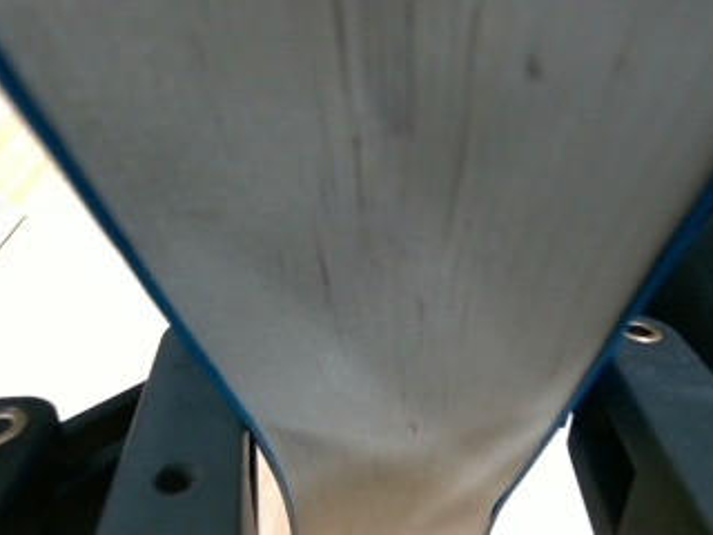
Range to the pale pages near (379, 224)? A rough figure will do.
4 cm.
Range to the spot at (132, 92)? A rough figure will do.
4 cm.
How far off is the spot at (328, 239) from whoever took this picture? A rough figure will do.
5 cm.
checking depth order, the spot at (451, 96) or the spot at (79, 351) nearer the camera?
The spot at (451, 96).
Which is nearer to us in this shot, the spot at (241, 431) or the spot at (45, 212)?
The spot at (241, 431).
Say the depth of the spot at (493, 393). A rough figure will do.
6 cm.
